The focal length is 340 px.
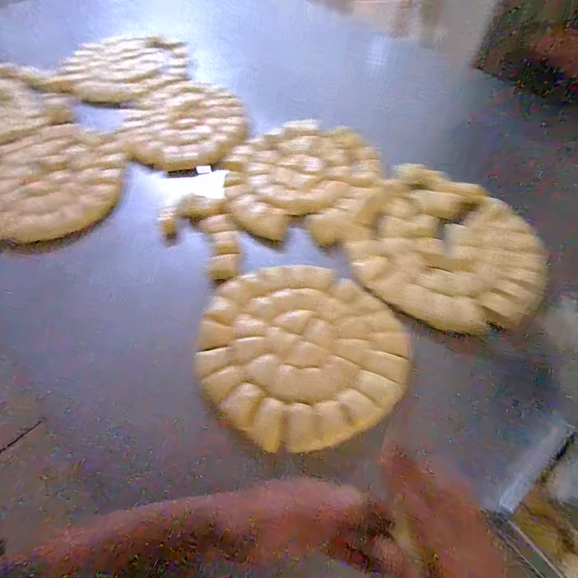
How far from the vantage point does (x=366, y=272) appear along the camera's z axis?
519mm

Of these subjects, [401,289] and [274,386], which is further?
[401,289]

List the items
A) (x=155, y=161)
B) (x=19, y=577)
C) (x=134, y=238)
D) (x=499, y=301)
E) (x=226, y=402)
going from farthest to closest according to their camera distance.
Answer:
(x=155, y=161), (x=134, y=238), (x=499, y=301), (x=226, y=402), (x=19, y=577)

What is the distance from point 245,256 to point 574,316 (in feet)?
1.500

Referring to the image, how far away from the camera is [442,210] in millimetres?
591

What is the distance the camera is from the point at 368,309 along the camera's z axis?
48.7 centimetres

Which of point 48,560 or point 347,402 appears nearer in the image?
point 48,560

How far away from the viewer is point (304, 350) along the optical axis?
1.529 feet

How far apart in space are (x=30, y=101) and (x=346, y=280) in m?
0.861

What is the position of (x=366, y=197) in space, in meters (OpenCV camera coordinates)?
(0.137, -0.164, 0.600)

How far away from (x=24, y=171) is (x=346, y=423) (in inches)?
28.70

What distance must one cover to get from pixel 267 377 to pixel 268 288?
137mm

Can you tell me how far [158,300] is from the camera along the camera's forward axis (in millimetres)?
522

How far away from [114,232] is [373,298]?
1.473 ft

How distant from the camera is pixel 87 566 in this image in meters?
0.276

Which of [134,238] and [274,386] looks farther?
[134,238]

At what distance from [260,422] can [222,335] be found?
127 millimetres

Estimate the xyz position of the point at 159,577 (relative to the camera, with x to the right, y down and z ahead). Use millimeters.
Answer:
(-116, 260, 303)

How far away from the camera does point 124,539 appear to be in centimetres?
30.1

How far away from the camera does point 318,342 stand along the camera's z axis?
47.1 centimetres

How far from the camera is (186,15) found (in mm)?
1179

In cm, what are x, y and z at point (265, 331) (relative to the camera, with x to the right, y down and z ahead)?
(-3.3, 6.1, 47.9)

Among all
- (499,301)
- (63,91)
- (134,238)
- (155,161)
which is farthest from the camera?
(63,91)
